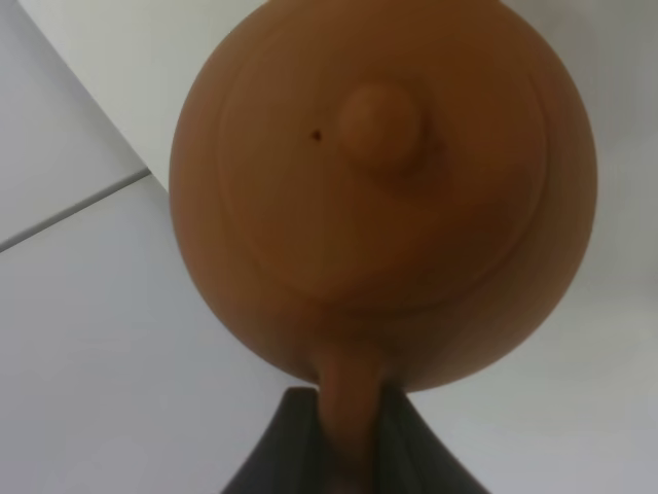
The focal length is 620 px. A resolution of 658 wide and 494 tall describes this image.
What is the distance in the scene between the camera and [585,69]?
0.517 ft

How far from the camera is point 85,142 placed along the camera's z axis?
31.3 cm

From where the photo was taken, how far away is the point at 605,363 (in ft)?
0.610

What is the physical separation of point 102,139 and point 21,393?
0.501ft

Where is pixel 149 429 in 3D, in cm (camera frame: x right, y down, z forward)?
(-9.4, 9.8, 33.3)

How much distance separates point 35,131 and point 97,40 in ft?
0.325

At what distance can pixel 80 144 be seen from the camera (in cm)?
31.4

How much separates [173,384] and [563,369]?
203 mm

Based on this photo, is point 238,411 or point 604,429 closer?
point 604,429

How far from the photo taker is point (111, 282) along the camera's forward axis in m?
0.325

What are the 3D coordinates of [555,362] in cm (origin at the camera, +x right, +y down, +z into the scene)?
(7.1, 3.7, 19.5)

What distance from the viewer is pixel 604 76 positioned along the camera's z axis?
0.511 feet

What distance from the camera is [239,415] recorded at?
0.312 m

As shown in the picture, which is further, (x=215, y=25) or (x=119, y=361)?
(x=119, y=361)

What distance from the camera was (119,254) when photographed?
0.319 metres

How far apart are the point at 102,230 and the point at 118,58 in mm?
106

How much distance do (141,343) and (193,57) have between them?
165 millimetres

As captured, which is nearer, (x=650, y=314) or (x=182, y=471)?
(x=650, y=314)

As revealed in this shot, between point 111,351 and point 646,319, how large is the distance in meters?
0.260

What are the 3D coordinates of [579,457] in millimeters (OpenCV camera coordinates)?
(81, 68, 202)

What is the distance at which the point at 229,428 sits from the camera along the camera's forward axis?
0.317m
